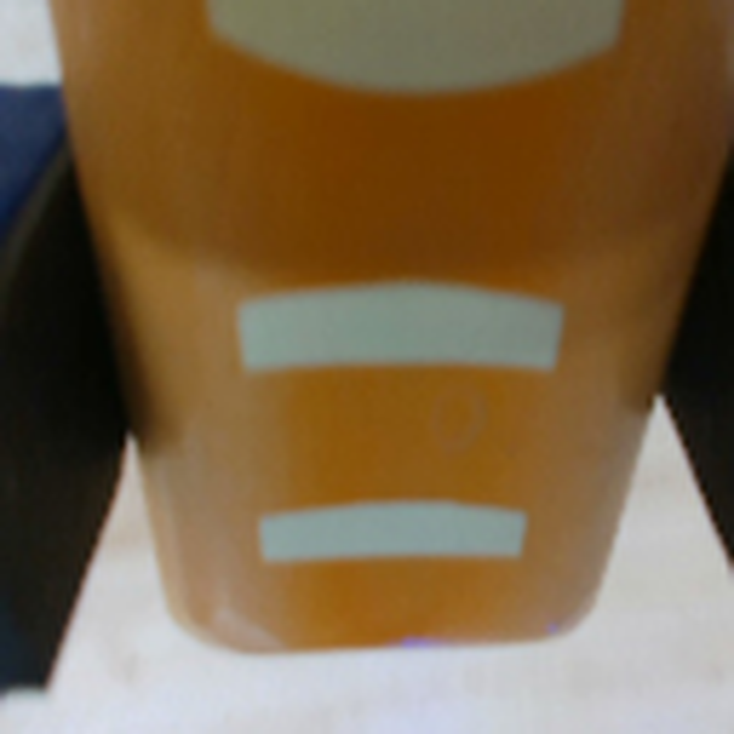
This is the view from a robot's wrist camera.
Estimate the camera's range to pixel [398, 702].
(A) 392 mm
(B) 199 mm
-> B
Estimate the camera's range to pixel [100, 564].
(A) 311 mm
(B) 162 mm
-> B
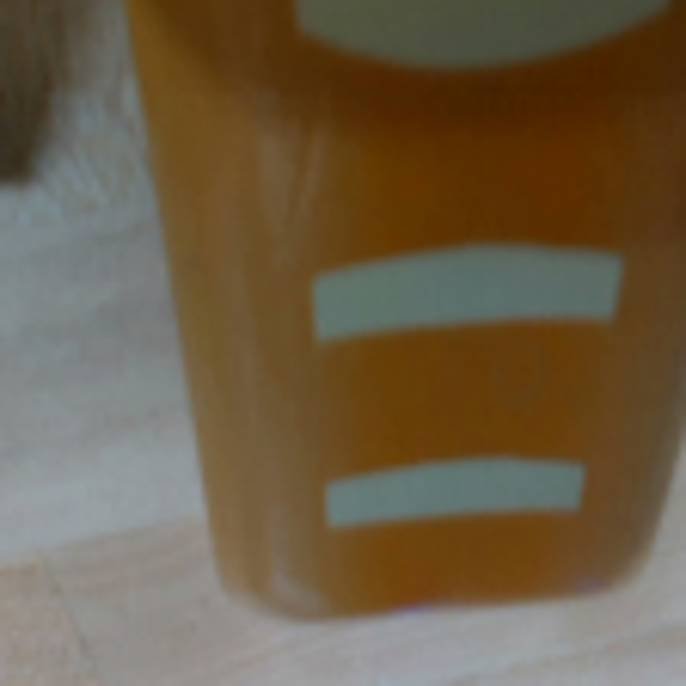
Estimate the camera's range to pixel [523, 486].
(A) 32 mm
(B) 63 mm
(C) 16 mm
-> B
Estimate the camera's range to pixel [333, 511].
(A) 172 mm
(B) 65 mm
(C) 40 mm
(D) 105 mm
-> B
